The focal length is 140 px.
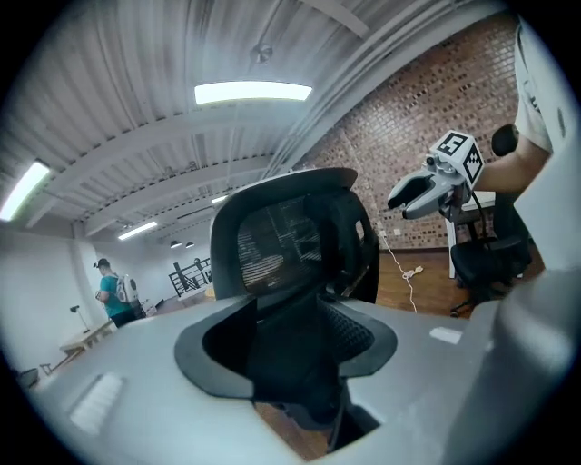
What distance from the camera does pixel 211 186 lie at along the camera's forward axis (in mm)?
3814

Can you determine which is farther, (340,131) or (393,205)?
(340,131)

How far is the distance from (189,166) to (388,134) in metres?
3.662

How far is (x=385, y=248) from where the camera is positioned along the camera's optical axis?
2076mm

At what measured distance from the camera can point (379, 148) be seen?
62.28 inches

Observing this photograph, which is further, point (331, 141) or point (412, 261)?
point (331, 141)

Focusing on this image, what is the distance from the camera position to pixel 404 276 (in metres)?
1.373

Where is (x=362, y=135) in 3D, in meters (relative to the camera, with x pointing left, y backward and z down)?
(-1.084, -1.700, -1.420)

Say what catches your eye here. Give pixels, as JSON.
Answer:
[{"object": "backrest", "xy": [280, 237]}]

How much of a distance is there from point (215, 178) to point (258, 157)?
1.259 m

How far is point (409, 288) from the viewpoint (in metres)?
1.165

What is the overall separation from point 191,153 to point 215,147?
19.28 inches

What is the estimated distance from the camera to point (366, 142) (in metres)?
1.702

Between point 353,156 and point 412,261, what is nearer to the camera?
point 412,261

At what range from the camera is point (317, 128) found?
2304 mm

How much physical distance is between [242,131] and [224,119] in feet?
2.563

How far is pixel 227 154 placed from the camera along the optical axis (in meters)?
2.705

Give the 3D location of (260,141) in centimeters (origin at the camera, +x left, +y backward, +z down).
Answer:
(67.7, -273.8, -198.6)
